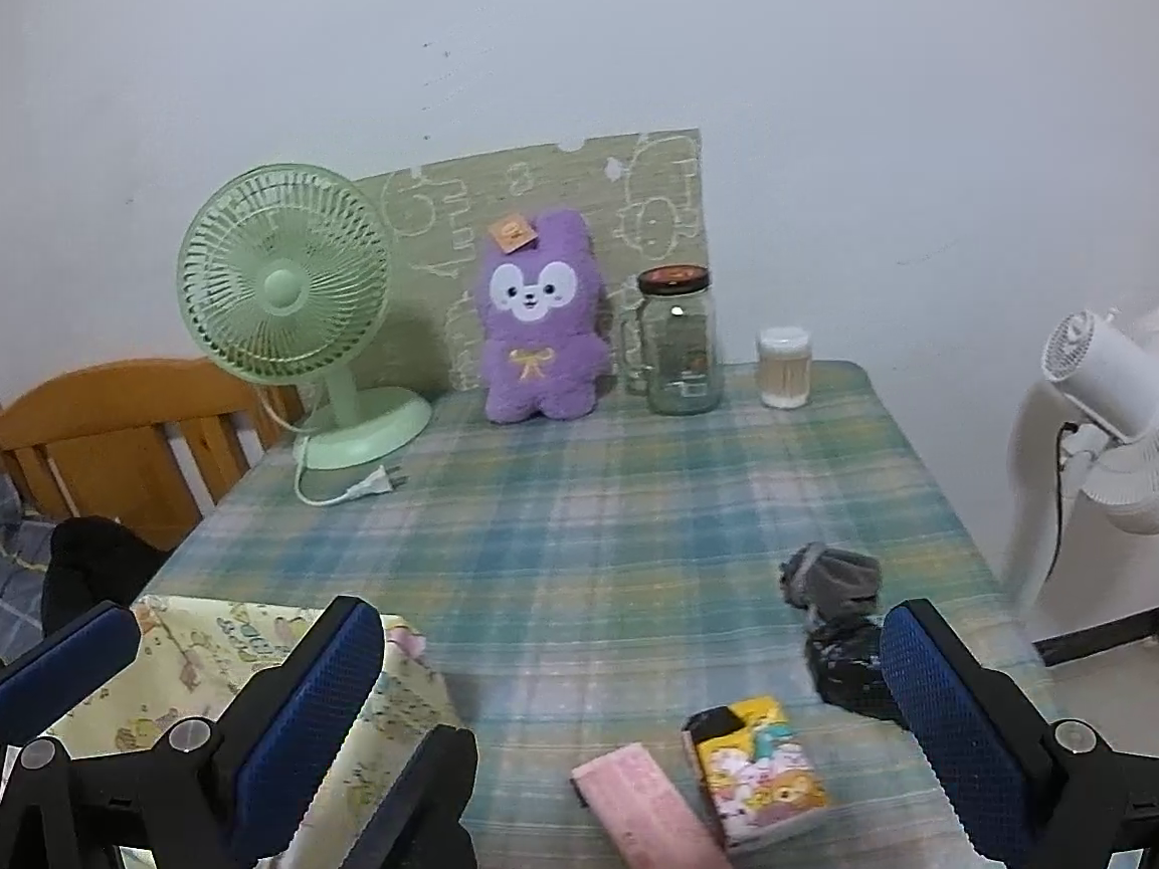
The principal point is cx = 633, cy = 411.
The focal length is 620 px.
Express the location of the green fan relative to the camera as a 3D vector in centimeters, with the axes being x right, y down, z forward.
(-30.9, -15.7, 48.1)
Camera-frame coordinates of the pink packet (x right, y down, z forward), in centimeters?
(0.4, 17.8, 25.6)
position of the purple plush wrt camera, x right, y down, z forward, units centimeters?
(-8.8, -7.0, 62.3)
